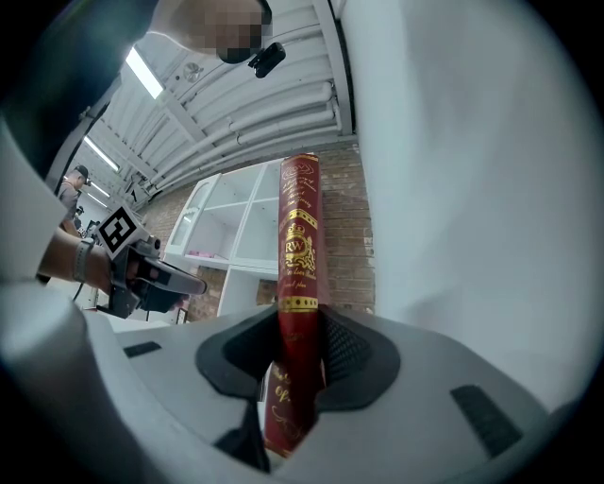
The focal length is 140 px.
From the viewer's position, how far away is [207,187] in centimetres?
91.5

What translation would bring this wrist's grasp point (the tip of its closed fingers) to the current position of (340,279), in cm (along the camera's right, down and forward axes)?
(20.4, 15.9, 60.6)

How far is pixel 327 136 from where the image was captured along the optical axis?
1253mm

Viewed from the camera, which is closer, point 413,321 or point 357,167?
point 413,321

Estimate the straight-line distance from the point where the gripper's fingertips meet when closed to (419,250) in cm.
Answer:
28.7

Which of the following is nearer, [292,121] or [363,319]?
[363,319]

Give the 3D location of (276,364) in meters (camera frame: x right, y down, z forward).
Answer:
(-0.020, 0.099, 0.090)

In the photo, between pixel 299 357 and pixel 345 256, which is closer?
pixel 299 357

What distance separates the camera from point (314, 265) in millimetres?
106

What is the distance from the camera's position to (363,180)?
92.9 centimetres

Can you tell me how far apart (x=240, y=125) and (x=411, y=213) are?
5.134 ft

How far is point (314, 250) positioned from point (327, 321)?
5.3 cm

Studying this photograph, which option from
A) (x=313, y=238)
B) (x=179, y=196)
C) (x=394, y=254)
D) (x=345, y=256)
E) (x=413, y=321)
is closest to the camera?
(x=313, y=238)

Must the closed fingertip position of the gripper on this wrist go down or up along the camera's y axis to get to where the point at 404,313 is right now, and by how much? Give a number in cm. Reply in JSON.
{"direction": "down", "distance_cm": 13.5}

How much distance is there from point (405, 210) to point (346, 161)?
931mm

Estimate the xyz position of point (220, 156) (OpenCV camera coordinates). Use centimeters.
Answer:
(-103.7, -103.8, 151.7)

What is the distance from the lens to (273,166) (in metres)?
0.818

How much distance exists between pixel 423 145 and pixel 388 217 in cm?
30.8

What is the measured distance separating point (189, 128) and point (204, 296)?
1.974 meters

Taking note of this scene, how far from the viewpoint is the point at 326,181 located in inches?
40.02

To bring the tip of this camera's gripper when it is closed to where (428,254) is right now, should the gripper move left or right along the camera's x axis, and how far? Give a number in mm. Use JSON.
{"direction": "right", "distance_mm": 237}

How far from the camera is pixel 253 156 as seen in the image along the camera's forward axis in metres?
1.494

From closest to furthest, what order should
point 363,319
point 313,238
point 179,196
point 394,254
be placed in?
point 363,319, point 313,238, point 394,254, point 179,196

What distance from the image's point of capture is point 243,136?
3.987 ft

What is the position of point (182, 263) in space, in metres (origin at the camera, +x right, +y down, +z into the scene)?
(-0.905, 0.187, 0.886)

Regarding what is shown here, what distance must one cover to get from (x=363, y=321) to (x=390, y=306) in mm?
449

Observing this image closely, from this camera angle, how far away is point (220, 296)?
2.840 ft
